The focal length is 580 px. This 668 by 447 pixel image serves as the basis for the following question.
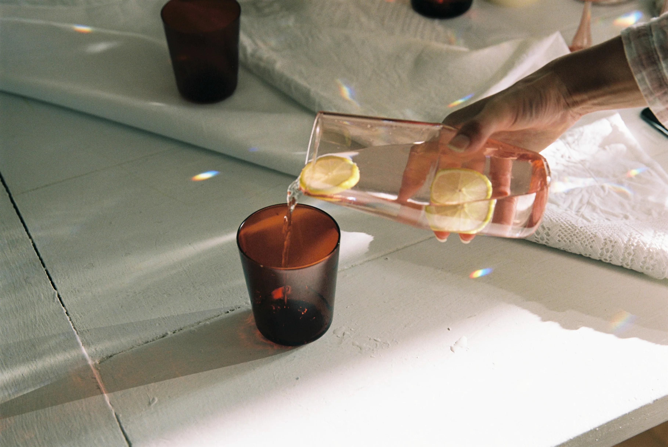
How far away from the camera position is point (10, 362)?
55 centimetres

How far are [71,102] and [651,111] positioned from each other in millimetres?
825

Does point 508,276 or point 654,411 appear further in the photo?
point 508,276

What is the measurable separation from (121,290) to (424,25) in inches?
26.1

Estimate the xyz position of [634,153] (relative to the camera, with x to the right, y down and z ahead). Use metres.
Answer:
(0.39, -0.09, 0.74)

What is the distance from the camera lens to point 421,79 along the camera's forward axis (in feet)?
2.80

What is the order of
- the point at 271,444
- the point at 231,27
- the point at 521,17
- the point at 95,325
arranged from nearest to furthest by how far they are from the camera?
the point at 271,444
the point at 95,325
the point at 231,27
the point at 521,17

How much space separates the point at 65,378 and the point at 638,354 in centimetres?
54

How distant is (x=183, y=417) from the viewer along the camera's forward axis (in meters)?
0.50

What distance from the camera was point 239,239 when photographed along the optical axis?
0.50 meters

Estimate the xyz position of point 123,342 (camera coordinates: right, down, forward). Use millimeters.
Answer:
(-205, 116, 562)

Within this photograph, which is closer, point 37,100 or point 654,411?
point 654,411

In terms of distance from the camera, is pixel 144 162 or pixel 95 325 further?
pixel 144 162

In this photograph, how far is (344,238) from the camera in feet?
2.22

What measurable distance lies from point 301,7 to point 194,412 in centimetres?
72

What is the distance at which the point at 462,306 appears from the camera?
0.60m

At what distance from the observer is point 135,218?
70 cm

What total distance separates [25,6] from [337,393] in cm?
90

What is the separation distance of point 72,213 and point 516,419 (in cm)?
55

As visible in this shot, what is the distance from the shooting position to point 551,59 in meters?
0.86

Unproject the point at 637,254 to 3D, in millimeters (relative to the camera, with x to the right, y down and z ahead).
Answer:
(320, 33, 612)

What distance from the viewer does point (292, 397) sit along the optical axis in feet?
1.70

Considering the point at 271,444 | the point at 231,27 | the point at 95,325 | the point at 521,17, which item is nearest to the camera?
the point at 271,444
